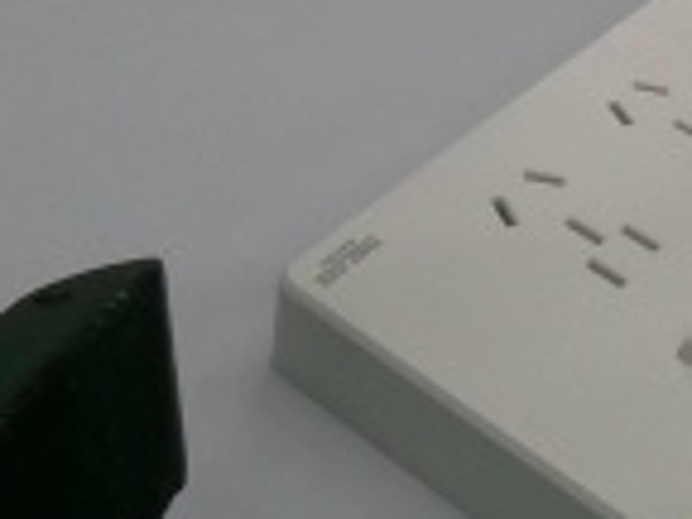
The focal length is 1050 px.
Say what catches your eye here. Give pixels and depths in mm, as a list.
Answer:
- power strip (665,242): 197 mm

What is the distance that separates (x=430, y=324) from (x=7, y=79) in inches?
5.21

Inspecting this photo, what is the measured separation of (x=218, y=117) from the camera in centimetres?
25.4

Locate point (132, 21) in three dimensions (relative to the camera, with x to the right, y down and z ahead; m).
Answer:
(-0.053, -0.061, 0.278)

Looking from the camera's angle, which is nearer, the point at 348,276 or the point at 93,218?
the point at 348,276

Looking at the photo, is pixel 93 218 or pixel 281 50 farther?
pixel 281 50

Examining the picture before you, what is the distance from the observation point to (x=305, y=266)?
18.9 centimetres

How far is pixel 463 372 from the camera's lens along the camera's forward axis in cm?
17.4

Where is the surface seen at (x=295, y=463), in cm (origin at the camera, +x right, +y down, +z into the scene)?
(-0.8, 3.6, 19.0)

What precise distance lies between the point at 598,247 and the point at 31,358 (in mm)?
134

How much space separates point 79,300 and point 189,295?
0.125m

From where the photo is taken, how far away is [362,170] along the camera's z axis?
244 mm

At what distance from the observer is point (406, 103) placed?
0.262 m

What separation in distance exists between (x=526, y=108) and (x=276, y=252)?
0.202ft

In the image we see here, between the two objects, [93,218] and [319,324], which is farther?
[93,218]

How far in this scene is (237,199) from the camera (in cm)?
23.5

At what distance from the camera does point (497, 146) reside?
0.214 m

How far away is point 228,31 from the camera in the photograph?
27.8cm
